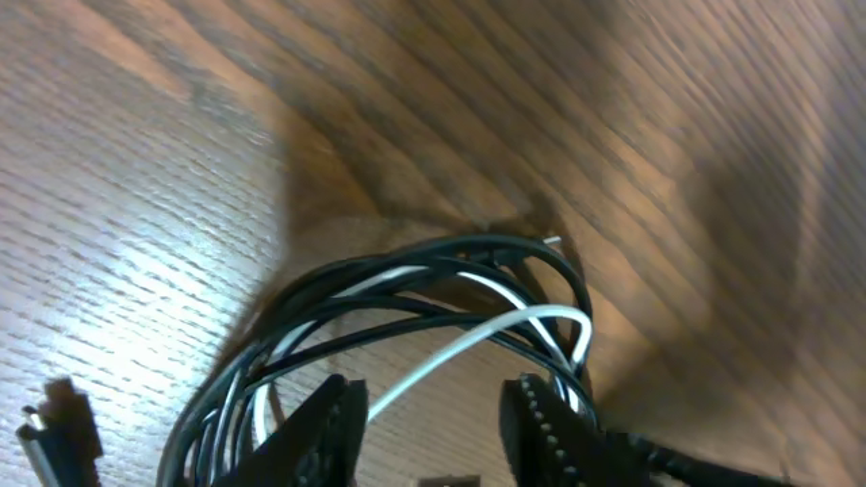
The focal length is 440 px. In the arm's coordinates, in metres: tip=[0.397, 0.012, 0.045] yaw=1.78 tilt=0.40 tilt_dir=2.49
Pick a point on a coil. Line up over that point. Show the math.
Coil: at (460, 250)
Spot straight below the gripper: (385, 318)
Error right in the image ≈ 0.026 m
Error up in the image ≈ 0.021 m
Image right, in the arm's axes = (cos(yaw), sin(yaw)) = (cos(1.78), sin(1.78)) = (-0.208, 0.978)
Image up, in the arm's axes = (-sin(yaw), cos(yaw)) = (-0.978, -0.208)
Move = error right × image right + error up × image up = 0.026 × (-0.208, 0.978) + 0.021 × (-0.978, -0.208) = (-0.026, 0.021) m
Goal = tip + move = (0.397, 0.012) + (-0.026, 0.021) = (0.371, 0.033) m
Length of the move = √((-0.026)² + 0.021²) = 0.033 m
Lined up before moving (within 0.02 m)? 0.033 ≥ 0.02, so no
